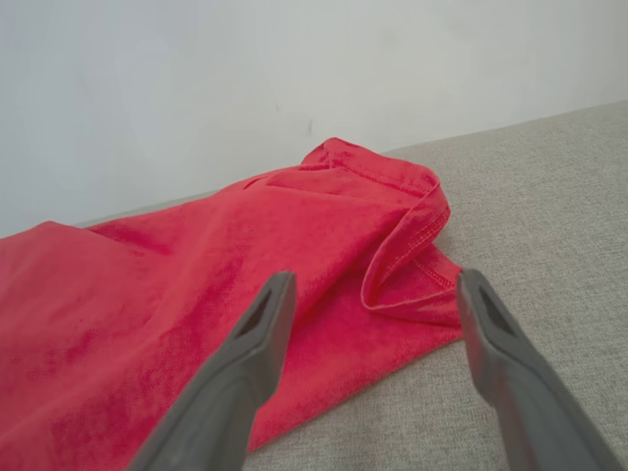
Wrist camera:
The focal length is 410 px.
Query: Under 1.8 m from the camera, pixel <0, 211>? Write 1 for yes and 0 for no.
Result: 1
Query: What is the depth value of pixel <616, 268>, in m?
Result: approx. 0.175 m
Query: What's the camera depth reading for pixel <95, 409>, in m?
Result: approx. 0.186 m
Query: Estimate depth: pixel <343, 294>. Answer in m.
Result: approx. 0.203 m
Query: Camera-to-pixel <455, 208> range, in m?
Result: approx. 0.262 m
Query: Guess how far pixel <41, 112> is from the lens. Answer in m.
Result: approx. 0.645 m
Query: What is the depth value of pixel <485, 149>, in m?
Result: approx. 0.340 m
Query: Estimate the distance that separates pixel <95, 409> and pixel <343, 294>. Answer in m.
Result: approx. 0.119 m
